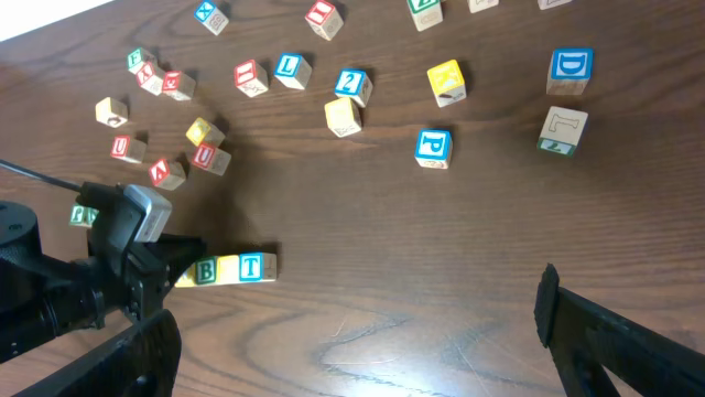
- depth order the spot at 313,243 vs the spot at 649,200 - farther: the spot at 313,243
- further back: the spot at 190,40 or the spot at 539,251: the spot at 190,40
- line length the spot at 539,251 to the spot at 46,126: 0.80 metres
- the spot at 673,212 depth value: 0.29 metres
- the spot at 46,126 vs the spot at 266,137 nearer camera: the spot at 266,137
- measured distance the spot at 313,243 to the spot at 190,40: 0.39 metres
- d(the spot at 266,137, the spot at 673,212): 0.42 metres
